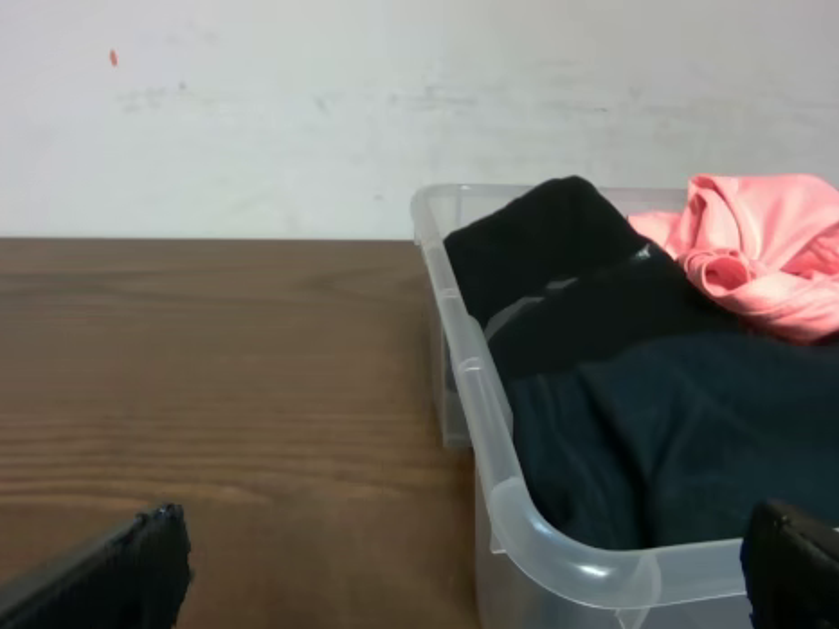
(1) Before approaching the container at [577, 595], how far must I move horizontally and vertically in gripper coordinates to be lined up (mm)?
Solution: 30 to the right / 46 down
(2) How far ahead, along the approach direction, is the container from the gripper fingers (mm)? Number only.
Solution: 25
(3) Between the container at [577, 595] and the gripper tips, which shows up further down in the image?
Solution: the container at [577, 595]
